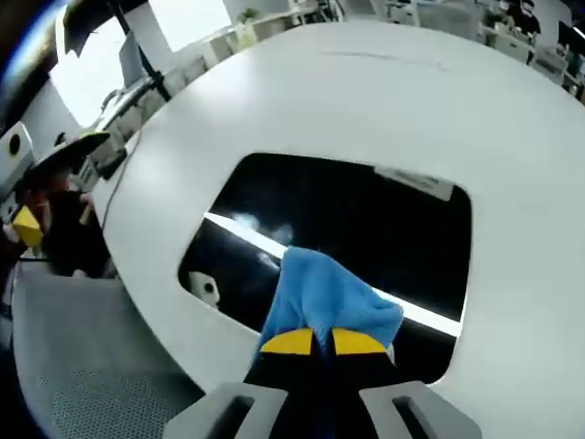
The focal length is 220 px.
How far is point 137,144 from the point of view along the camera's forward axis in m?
0.449

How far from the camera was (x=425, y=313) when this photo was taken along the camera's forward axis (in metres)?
0.109

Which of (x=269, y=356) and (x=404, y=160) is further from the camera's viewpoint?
(x=404, y=160)

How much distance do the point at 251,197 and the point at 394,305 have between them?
0.490 ft

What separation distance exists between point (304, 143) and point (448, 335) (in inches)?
8.65

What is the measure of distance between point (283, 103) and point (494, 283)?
331 mm

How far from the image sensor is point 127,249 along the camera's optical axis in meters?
0.236

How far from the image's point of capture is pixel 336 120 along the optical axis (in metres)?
0.237

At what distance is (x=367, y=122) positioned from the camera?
22.2cm

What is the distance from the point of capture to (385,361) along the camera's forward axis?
6.8cm

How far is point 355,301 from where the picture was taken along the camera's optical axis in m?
0.112

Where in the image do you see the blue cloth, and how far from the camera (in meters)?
[327, 302], 0.111 meters

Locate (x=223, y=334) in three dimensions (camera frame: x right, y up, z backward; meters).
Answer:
(-0.054, -0.087, -0.145)

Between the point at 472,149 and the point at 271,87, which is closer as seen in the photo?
the point at 472,149

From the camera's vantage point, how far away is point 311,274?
0.411 ft

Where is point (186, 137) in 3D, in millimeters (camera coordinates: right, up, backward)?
(-187, 144, -333)

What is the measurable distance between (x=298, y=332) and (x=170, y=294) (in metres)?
0.146

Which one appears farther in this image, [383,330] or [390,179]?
[390,179]
